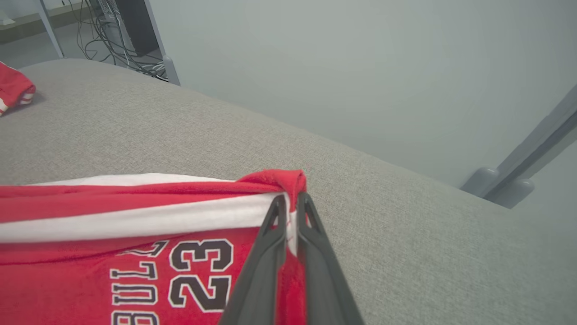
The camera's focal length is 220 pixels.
Tell me how far into the scene the garment at x=135, y=253 sits, measured from the camera.
[A] 8 cm
[B] 15 cm
[B] 15 cm
Tell me how far into the scene the point at x=371, y=258 sits, measured from the camera.
[A] 16 cm
[B] 29 cm
[C] 51 cm
[A] 16 cm
Tell me how far into the scene the point at x=534, y=78 sits, measured from the camera.
[A] 14 cm
[B] 7 cm
[C] 29 cm
[C] 29 cm
Tell me how far into the scene the point at x=54, y=115 sits, measured from the camera.
[A] 26 cm
[B] 14 cm
[C] 8 cm
[A] 26 cm
